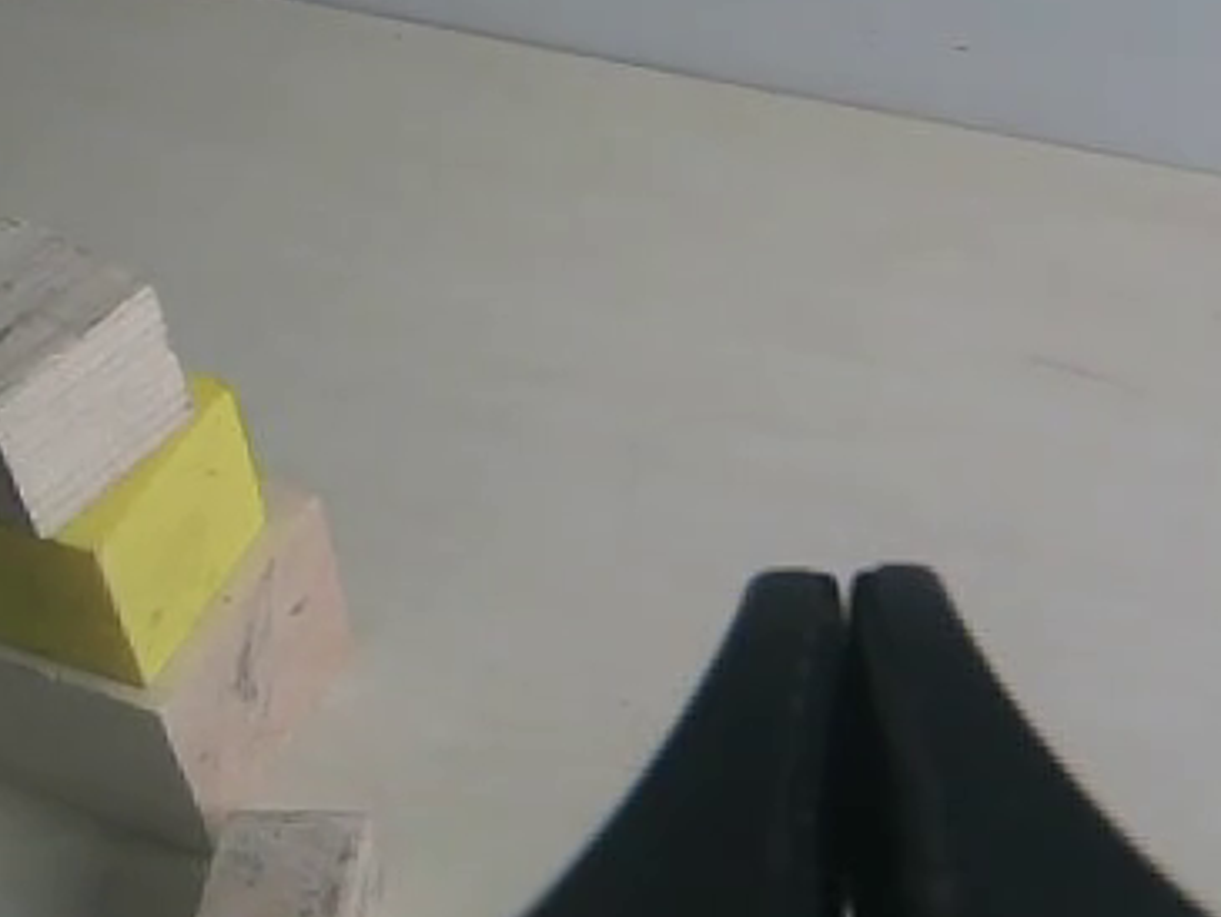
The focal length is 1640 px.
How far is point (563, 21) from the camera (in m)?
0.795
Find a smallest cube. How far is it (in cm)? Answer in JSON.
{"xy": [289, 881], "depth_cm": 44.8}
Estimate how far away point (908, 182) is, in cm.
73.8
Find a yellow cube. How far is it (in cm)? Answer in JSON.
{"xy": [105, 597], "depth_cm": 42.0}
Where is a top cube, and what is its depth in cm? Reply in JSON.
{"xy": [61, 383], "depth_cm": 39.3}
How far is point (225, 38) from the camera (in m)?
0.799
